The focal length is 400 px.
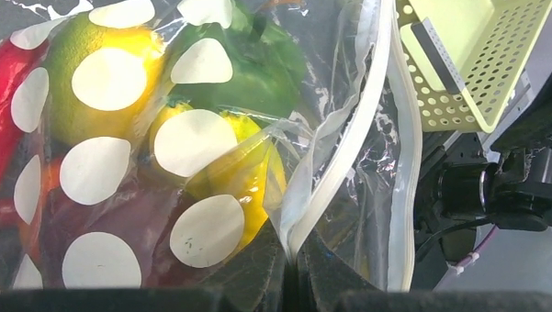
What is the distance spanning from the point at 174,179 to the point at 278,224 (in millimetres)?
49

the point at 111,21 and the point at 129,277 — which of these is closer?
the point at 129,277

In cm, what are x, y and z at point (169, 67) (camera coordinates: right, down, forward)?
(-4.5, -3.8, 17.5)

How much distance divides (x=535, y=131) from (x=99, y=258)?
0.173 metres

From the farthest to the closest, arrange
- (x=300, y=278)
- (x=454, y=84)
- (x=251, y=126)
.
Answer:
(x=454, y=84), (x=251, y=126), (x=300, y=278)

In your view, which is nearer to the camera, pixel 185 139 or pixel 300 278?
pixel 300 278

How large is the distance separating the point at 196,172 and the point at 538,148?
0.354 meters

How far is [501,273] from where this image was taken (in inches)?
21.54

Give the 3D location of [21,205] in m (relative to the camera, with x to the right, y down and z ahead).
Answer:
(-0.103, 0.020, 0.164)

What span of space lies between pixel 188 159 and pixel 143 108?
0.033 metres

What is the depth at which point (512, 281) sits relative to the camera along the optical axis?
0.564m

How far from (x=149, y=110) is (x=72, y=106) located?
3.3 centimetres

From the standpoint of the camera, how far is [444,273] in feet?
1.538

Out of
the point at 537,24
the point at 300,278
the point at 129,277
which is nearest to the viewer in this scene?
the point at 300,278

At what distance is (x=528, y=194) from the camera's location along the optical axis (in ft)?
1.149

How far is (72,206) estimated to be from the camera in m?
0.149

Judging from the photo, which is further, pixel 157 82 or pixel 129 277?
pixel 157 82

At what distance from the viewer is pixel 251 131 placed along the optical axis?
0.159m

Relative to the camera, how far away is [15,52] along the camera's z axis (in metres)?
0.196

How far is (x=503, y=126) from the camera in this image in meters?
0.584

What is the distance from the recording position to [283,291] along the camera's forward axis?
0.306ft

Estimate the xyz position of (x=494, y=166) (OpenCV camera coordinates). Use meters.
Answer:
(0.238, 0.011, 0.418)

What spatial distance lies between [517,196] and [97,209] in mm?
362
